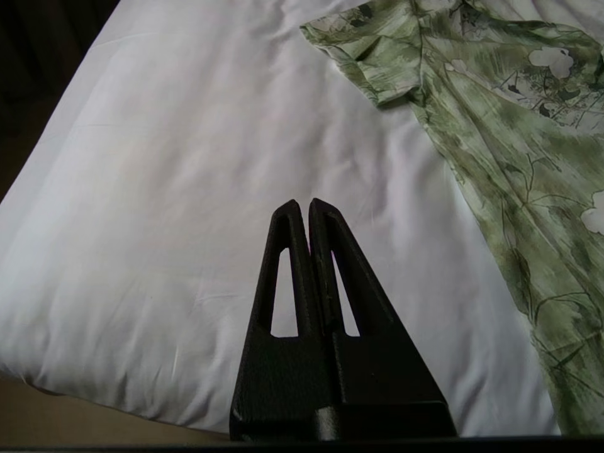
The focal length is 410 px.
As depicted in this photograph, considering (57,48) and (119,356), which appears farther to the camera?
(57,48)

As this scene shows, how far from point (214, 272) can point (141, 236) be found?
0.06m

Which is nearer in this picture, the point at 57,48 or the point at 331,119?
the point at 331,119

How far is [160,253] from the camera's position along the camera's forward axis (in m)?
0.30

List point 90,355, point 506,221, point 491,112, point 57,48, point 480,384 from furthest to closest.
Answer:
point 57,48 → point 491,112 → point 506,221 → point 480,384 → point 90,355

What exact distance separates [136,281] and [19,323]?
0.255 feet

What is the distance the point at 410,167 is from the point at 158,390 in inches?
11.32

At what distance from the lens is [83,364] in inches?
9.86

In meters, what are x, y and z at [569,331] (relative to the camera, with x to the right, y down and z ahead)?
(0.197, 0.078, 0.317)

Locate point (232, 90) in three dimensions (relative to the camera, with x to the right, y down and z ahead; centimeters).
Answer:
(-7.6, -14.5, 43.1)

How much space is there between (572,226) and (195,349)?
1.089 ft

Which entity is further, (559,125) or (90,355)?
(559,125)

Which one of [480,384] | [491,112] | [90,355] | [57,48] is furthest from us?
[57,48]

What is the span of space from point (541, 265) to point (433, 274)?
88 mm

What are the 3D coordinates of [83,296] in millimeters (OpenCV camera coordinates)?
(-149, 47, 264)

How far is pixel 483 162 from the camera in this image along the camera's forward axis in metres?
0.40

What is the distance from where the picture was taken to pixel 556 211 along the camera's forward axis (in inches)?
14.89

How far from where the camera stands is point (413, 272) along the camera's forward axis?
1.104 ft

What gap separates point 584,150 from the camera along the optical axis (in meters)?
0.41

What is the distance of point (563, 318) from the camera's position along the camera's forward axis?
32.1 centimetres

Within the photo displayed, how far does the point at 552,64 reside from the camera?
0.50 m

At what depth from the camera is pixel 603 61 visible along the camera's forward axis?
0.50 meters

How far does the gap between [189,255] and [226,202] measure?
0.196 feet
